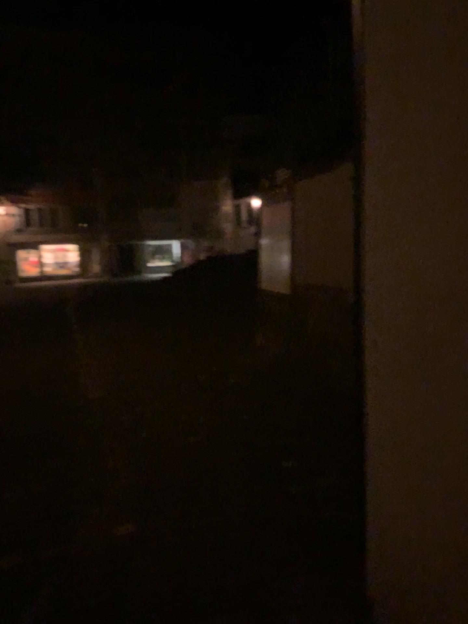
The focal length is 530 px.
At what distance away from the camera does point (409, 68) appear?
1357 mm

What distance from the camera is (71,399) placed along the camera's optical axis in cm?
493

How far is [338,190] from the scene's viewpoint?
177 inches

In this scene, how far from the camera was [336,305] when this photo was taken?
181 inches

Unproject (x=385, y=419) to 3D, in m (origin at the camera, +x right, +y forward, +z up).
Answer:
(0.47, 1.61, -0.35)

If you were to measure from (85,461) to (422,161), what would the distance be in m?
3.06

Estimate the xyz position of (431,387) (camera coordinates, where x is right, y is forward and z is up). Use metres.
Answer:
(0.52, 1.38, -0.22)

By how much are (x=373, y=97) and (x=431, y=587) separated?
54.9 inches

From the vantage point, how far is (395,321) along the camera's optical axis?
151 cm

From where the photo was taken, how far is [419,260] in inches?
54.1

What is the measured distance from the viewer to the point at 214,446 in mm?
3770

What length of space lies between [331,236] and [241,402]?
67.1 inches

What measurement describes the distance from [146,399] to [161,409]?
0.33 meters

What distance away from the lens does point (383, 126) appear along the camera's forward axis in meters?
1.50

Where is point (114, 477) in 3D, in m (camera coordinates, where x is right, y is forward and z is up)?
(-0.75, 3.33, -1.09)

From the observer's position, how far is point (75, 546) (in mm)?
2604
